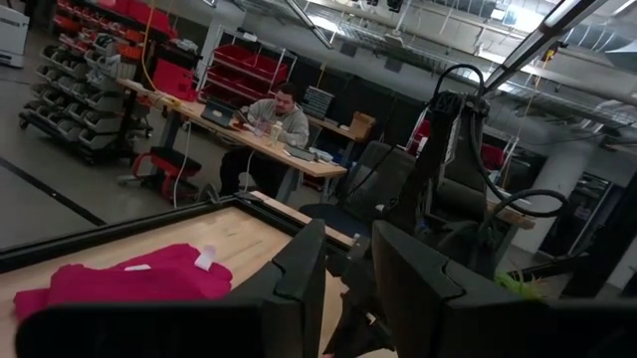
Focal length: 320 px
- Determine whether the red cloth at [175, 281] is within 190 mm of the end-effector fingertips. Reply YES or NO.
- NO
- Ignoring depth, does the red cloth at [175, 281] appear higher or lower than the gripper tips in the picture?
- lower
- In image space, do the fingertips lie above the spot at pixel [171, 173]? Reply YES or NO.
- NO
